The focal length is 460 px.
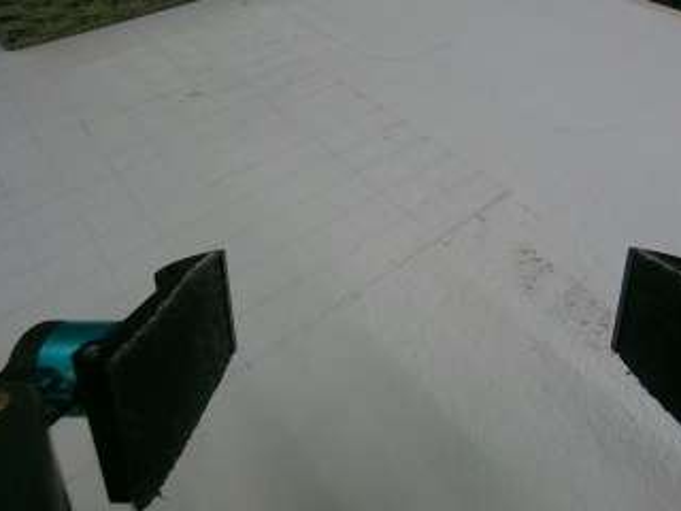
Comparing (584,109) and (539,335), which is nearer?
(539,335)

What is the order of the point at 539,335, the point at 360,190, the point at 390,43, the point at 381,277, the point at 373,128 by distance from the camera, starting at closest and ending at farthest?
the point at 539,335
the point at 381,277
the point at 360,190
the point at 373,128
the point at 390,43

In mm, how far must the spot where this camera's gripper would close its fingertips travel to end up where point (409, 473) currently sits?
66

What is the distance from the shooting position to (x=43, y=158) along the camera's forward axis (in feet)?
0.843

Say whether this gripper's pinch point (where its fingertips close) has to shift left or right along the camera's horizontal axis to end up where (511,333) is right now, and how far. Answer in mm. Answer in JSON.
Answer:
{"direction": "right", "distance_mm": 47}

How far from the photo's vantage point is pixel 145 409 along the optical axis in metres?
0.070

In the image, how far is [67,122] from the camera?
280mm

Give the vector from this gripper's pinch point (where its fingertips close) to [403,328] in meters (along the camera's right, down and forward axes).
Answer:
(0.007, 0.021, 0.061)

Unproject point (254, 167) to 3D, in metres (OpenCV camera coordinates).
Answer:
(-0.044, -0.046, 0.243)

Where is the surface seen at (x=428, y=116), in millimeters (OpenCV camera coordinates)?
(52, -81, 265)

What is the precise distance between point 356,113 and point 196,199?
0.343 ft

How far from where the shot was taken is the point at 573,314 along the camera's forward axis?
172 mm

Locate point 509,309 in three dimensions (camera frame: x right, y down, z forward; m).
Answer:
(0.066, 0.021, 0.175)

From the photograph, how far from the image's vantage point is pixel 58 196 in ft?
0.771

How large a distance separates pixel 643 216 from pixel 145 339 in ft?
0.712

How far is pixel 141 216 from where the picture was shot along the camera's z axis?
0.222 metres

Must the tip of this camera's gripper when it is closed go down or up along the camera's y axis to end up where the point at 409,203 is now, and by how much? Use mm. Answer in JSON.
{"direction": "up", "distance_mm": 31}

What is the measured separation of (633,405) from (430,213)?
0.110 m

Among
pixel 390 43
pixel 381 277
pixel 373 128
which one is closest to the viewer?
pixel 381 277

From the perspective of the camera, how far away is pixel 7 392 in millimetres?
65

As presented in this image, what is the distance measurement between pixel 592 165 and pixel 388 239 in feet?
0.388

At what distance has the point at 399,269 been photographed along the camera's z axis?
0.192 m

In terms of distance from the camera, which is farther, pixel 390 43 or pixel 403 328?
pixel 390 43

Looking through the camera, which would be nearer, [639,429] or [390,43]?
[639,429]

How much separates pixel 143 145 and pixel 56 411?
21.6cm

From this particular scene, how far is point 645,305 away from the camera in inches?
3.24

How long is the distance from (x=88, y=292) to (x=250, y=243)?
6.7cm
